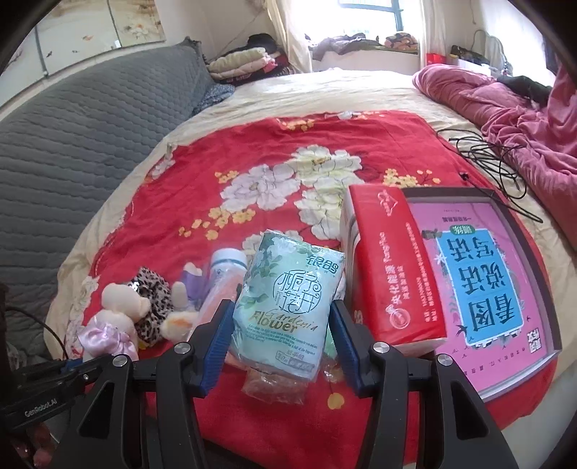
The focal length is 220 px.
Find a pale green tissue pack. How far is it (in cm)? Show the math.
Pixel: (291, 280)
Edge pixels: (240, 294), (328, 316)
Size in the image = sqrt((328 - 240)**2 + (316 - 294)**2) = 91 px
Real size ~ 4.8 cm
Distance from the camera = focal length * real size / size in the image = 220 * 4.8 / 91 = 11.6 cm
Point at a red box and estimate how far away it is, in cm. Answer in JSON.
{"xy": [391, 295], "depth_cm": 15.5}
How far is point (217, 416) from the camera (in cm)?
17.2
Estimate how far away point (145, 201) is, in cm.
50.1
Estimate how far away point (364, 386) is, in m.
0.063
